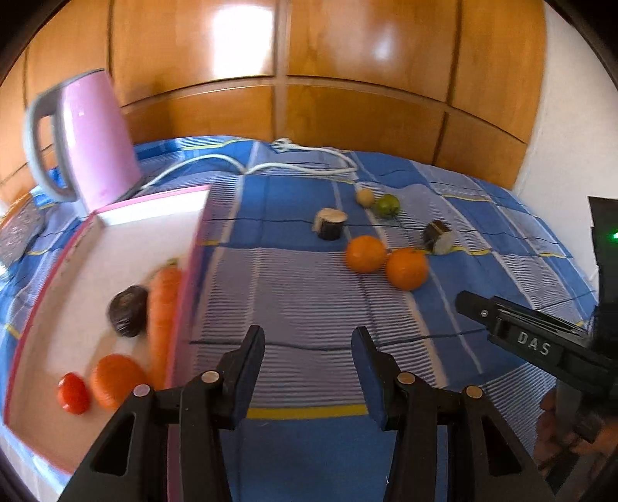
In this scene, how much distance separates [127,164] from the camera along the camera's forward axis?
269mm

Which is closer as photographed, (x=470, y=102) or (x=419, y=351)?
(x=419, y=351)

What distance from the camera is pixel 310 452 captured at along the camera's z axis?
0.341 feet

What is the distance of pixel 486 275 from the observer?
8.70 inches

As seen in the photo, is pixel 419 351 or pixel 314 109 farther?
pixel 314 109

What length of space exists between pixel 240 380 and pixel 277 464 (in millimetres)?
74

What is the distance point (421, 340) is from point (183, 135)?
1.774 ft

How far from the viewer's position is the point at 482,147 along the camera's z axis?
450 mm

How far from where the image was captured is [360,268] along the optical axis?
206 mm

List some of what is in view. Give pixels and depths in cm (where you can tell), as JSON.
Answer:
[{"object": "green fruit", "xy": [387, 206], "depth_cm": 27.3}, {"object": "pink kettle", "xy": [93, 143]}, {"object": "carrot", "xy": [164, 309], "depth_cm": 13.2}, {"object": "pink-rimmed white tray", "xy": [128, 232], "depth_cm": 23.0}, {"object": "tomato", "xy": [73, 392]}, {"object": "dark fruit", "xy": [129, 311], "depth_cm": 13.3}]

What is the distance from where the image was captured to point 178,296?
0.459 ft

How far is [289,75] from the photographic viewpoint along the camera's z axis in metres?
0.347

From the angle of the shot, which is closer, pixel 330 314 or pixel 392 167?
pixel 330 314

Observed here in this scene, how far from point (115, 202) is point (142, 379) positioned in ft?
1.013

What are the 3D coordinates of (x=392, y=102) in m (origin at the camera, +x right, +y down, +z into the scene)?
(0.182, -0.354, 0.390)

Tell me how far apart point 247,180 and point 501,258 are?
367mm

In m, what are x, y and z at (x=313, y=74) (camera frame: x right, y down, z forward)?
(0.013, -0.376, 0.346)

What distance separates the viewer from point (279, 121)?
0.416m
